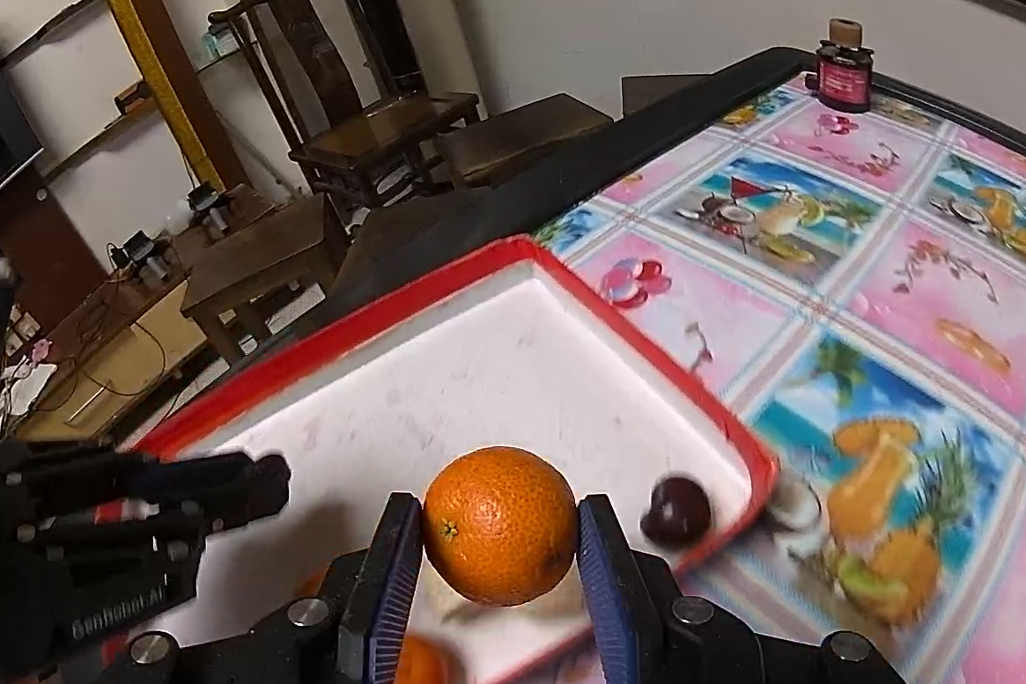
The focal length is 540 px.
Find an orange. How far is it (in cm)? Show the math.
Position in the image: (498, 512)
Endpoints: (500, 446), (500, 605)
Span in the image = 605 − 446 = 159 px
Actual span ≈ 3.6 cm
Distance = focal length × actual span / span in the image = 540 × 3.6 / 159 = 12.2 cm
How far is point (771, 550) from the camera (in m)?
0.189
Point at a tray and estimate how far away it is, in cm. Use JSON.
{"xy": [498, 346], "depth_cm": 29.6}
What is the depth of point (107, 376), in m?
1.371
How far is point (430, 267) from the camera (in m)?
0.367
